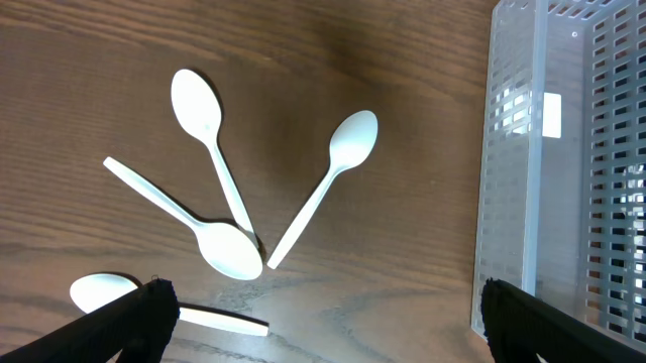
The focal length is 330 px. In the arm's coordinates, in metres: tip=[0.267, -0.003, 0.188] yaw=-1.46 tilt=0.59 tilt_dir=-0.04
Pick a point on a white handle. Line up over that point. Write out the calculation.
White handle: pixel (297, 226)
Where the gripper would land: (302, 246)
Gap right in the image ≈ -0.004 m
Gap up in the image ≈ 0.018 m
Image right, in the arm's axes = (cos(yaw), sin(yaw)) = (cos(-1.46), sin(-1.46)) = (0.111, -0.994)
Image up, in the arm's axes = (-sin(yaw), cos(yaw)) = (0.994, 0.111)
Move = gap right × image right + gap up × image up = -0.004 × (0.111, -0.994) + 0.018 × (0.994, 0.111) = (0.017, 0.006) m
Target = tip + move = (0.267, -0.003) + (0.017, 0.006) = (0.284, 0.003) m
Distance to move = √(0.017² + 0.006²) = 0.018 m
Lined up to begin with (within 0.02 m)? 0.018 < 0.02, so yes
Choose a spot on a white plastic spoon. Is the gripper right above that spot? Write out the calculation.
White plastic spoon: pixel (353, 140)
Where the gripper would land: (302, 246)
Gap right in the image ≈ 0.046 m
Gap up in the image ≈ 0.097 m
Image right, in the arm's axes = (cos(yaw), sin(yaw)) = (cos(-1.46), sin(-1.46)) = (0.111, -0.994)
Image up, in the arm's axes = (-sin(yaw), cos(yaw)) = (0.994, 0.111)
Move = gap right × image right + gap up × image up = 0.046 × (0.111, -0.994) + 0.097 × (0.994, 0.111) = (0.102, -0.035) m
Target = tip + move = (0.267, -0.003) + (0.102, -0.035) = (0.369, -0.038) m
Distance to move = √(0.102² + (-0.035)²) = 0.108 m
Lined up (within 0.02 m)? 0.108 ≥ 0.02, so no
